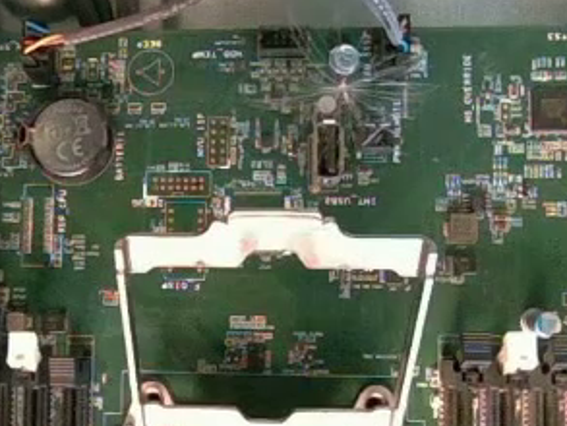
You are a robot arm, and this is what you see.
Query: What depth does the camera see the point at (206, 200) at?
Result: Approximately 187mm.
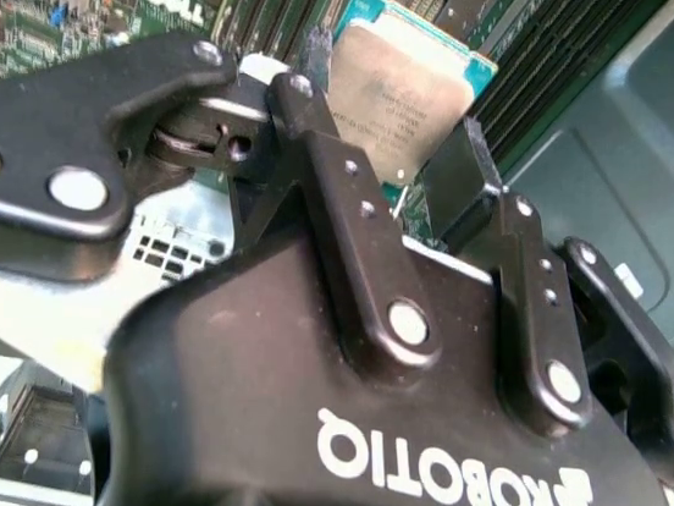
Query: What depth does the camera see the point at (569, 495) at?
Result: Approximately 82mm.
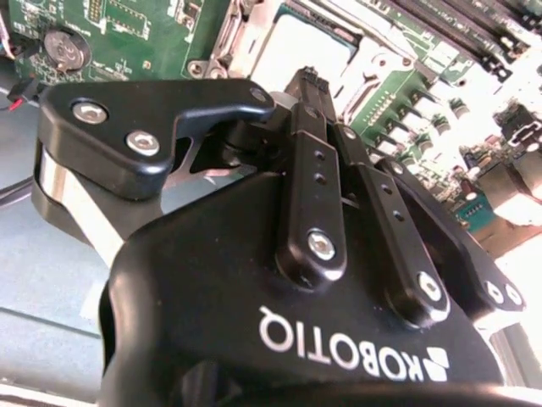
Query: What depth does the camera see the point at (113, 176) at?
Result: Approximately 81mm.
